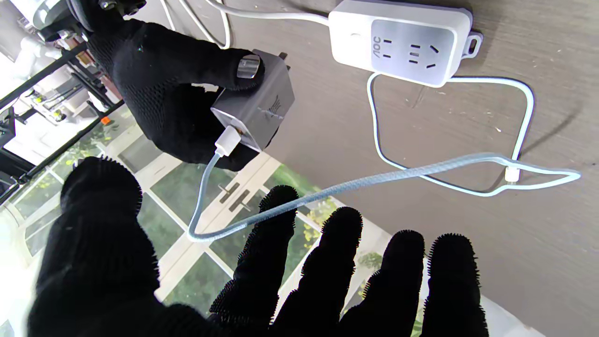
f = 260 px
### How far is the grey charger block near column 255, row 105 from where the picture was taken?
Estimated at 161 mm.

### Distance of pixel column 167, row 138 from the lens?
It's 193 mm away.

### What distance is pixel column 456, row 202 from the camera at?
It's roughly 341 mm from the lens.

